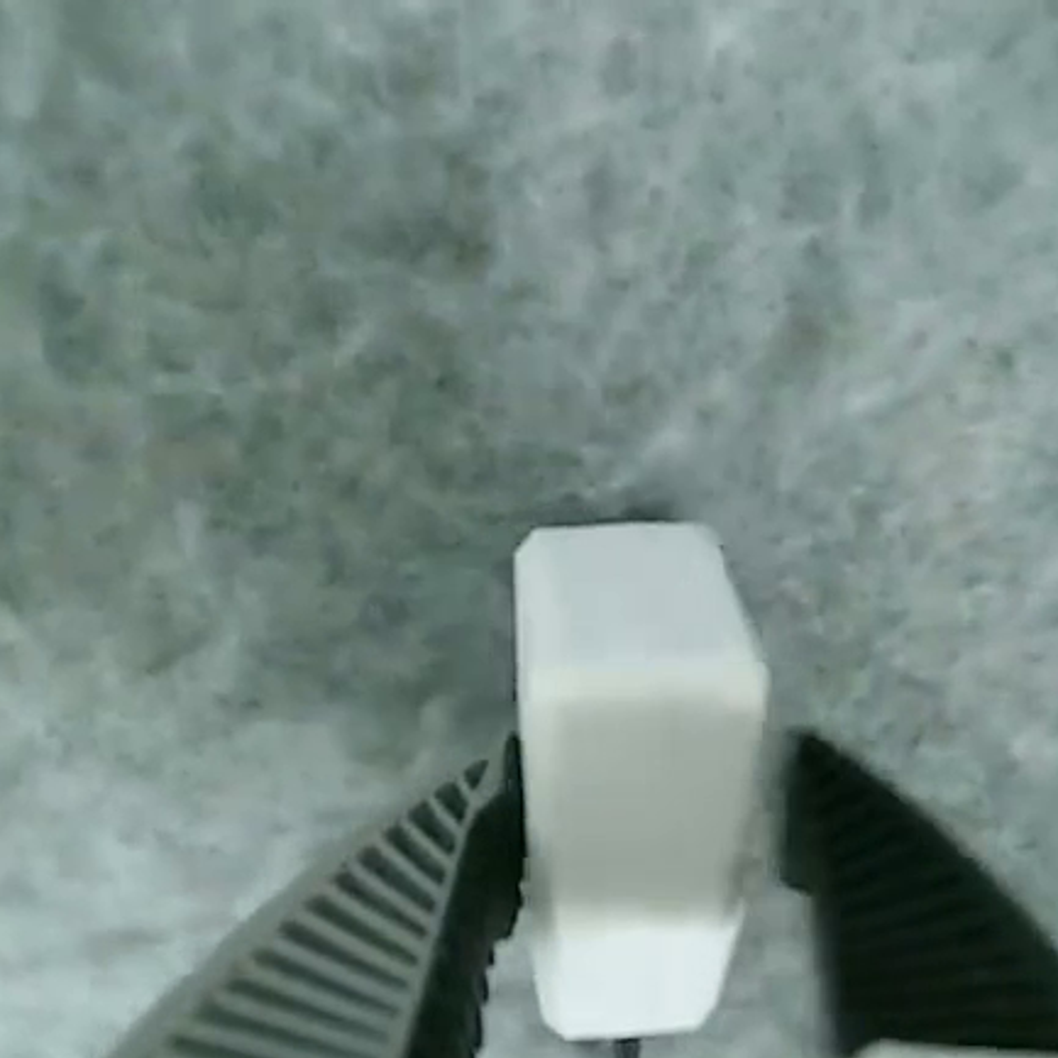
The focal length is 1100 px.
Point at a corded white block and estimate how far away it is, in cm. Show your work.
Pixel: (636, 651)
Edges: (522, 783), (755, 778)
Apparent span = sqrt((755 - 522)^2 + (783 - 778)^2) = 233 px
Physical span: about 2.2 cm
Distance = focal length * physical span / apparent span = 1100 * 2.2 / 233 = 10.4 cm
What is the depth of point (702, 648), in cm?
9.6
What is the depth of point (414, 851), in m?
0.103
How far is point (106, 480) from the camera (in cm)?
10.9
